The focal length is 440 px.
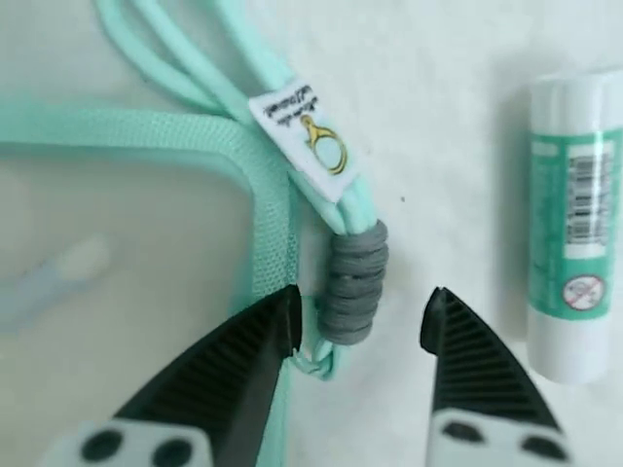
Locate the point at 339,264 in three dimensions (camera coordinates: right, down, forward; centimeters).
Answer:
(0.6, 0.9, 13.0)

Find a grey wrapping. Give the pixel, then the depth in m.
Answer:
(352, 282), 0.130 m

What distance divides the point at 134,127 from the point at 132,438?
83 mm

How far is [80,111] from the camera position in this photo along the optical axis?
0.401 ft

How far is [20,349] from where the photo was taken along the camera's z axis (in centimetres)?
15.6

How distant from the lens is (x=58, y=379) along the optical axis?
16.1cm

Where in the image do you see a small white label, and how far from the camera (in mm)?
(303, 136), 118 mm

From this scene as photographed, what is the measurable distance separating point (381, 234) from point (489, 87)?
0.051 meters

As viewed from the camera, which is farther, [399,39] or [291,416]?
[291,416]

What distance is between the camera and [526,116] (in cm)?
12.5

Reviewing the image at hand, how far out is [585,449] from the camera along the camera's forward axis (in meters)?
0.163

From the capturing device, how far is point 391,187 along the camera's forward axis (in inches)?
5.29

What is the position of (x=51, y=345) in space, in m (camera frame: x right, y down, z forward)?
(-0.094, 0.039, 0.155)

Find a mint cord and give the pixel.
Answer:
(184,48)

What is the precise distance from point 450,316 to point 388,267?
0.111ft

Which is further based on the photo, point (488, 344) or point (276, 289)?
point (276, 289)

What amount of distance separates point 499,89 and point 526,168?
0.025 meters

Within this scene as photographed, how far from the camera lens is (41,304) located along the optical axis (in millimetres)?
148

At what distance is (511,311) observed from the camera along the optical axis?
147 mm

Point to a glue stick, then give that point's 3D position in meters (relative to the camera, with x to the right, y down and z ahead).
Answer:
(574,224), at (0.067, -0.003, 0.116)

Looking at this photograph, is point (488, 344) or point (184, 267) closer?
point (488, 344)
